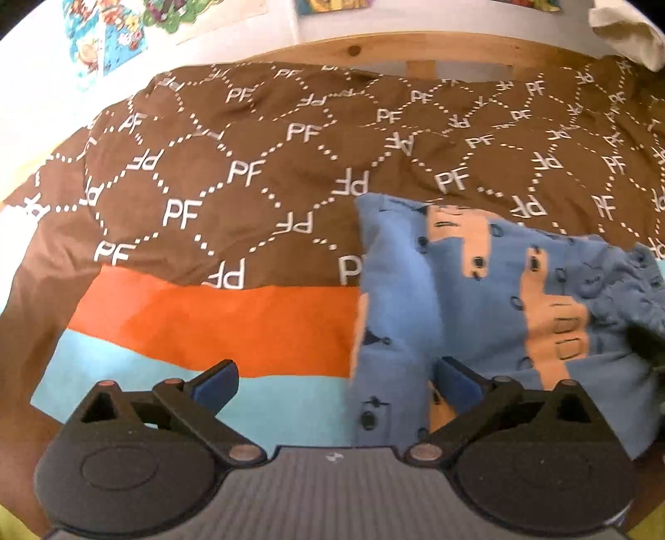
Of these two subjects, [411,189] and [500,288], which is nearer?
[500,288]

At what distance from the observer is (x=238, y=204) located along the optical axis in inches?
9.85

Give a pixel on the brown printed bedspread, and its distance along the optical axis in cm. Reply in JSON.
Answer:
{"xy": [257, 165], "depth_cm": 26.3}

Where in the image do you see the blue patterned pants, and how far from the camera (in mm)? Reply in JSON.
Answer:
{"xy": [478, 299], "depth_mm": 150}

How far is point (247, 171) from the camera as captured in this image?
10.23 inches

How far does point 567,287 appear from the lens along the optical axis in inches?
5.60

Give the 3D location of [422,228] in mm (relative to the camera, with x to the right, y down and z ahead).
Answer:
(55, -37, 186)

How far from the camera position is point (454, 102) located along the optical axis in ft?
1.201

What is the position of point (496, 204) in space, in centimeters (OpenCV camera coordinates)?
(13.8, -7.1, 23.1)

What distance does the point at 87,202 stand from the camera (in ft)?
0.660

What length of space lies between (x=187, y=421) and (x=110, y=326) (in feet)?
0.470

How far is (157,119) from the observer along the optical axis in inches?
10.30

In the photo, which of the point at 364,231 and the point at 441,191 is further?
the point at 441,191

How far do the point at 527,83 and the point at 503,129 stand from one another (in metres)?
0.179

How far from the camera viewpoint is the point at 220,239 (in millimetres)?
240

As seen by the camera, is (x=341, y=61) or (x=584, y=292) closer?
(x=584, y=292)

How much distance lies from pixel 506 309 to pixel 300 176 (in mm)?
209

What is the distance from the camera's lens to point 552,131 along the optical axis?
252mm
